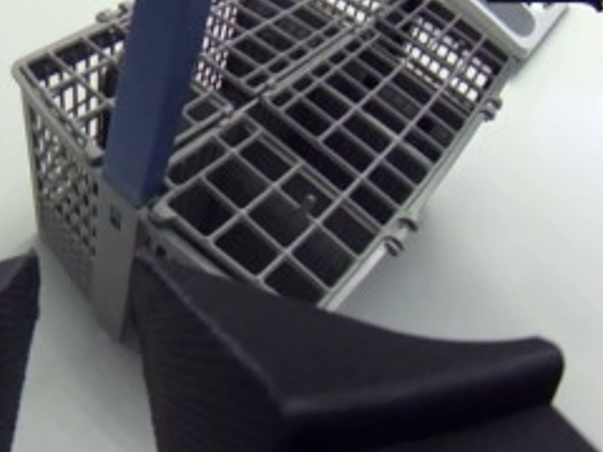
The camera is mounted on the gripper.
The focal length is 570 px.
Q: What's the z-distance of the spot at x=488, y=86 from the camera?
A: Seen from the camera, the spot at x=488, y=86 lies at a depth of 267 millimeters.
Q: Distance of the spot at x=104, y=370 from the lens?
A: In camera coordinates, the spot at x=104, y=370 has a depth of 256 millimeters.
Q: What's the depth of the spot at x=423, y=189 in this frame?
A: The depth of the spot at x=423, y=189 is 217 millimeters.
